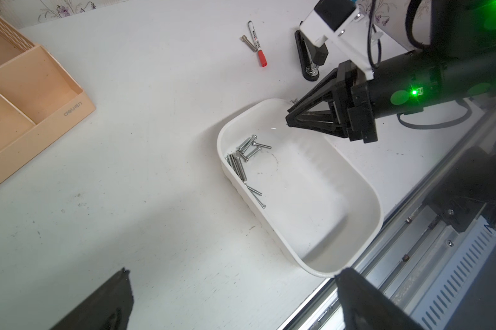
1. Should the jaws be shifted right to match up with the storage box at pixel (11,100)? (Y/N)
N
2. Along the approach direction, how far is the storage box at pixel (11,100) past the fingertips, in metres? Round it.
0.26
